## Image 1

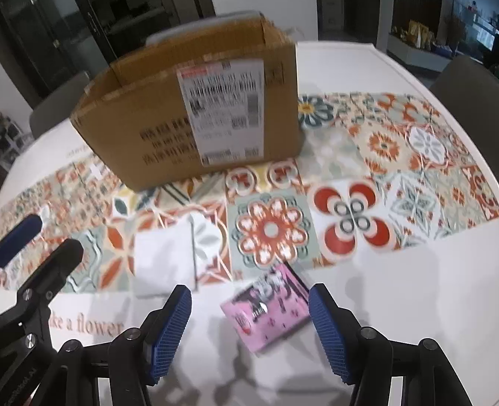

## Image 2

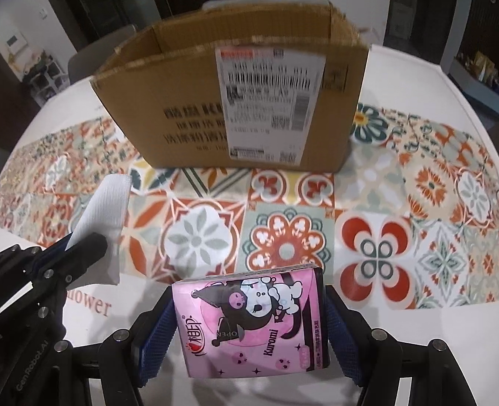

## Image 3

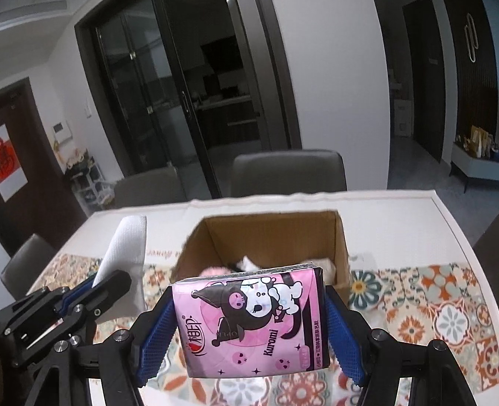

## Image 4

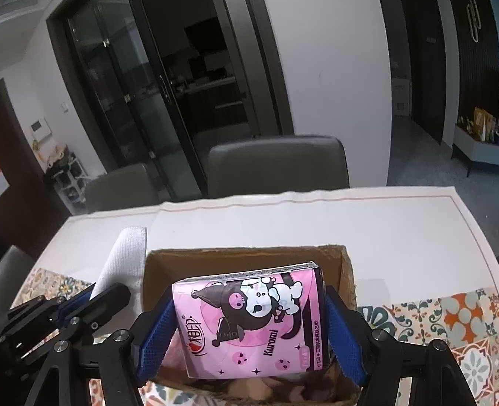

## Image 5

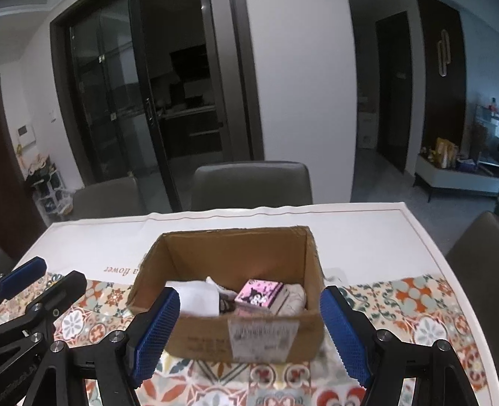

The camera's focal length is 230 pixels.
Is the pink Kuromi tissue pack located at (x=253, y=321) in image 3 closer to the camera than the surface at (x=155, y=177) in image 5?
Yes.

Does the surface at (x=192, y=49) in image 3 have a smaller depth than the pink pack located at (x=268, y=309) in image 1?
No.

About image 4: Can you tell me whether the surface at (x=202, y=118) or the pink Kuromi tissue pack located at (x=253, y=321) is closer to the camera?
The pink Kuromi tissue pack located at (x=253, y=321).

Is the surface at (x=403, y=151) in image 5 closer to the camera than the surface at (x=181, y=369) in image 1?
No.

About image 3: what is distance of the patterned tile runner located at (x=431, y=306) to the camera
About 27.9 centimetres.

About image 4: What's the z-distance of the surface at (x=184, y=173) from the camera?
About 179.7 centimetres.

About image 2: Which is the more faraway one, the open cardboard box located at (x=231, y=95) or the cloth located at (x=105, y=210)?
The open cardboard box.

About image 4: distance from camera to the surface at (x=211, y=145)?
About 282.9 centimetres.

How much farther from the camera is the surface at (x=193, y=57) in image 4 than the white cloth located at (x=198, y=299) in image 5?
272.0 centimetres.

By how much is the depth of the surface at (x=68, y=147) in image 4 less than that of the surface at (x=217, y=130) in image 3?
189.1 centimetres.

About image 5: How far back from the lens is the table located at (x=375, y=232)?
About 50.7 centimetres.

